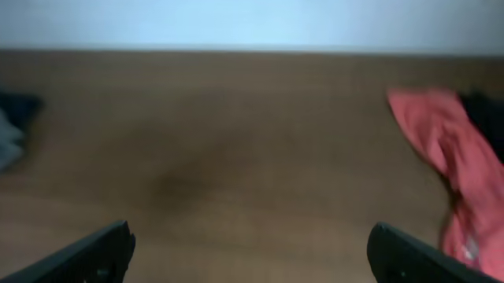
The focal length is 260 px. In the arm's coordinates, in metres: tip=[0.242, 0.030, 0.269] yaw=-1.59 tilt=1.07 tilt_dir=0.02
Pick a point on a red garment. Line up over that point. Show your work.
Red garment: at (442, 134)
Going straight down, the gripper lands: below the picture
Error right in the picture ≈ 0.292 m
Error up in the picture ≈ 0.229 m
Picture right, in the arm's axes = (cos(yaw), sin(yaw)) = (cos(-1.59), sin(-1.59)) = (-0.019, -1.000)
Picture up, in the arm's axes = (-sin(yaw), cos(yaw)) = (1.000, -0.019)
Move = error right · picture right + error up · picture up = 0.292 · (-0.019, -1.000) + 0.229 · (1.000, -0.019) = (0.223, -0.296) m
Goal = tip + move = (0.242, 0.030) + (0.223, -0.296) = (0.465, -0.266) m
Length of the move = √(0.223² + (-0.296)²) = 0.371 m
Lined up before the move (within 0.02 m)? 0.371 ≥ 0.02, so no
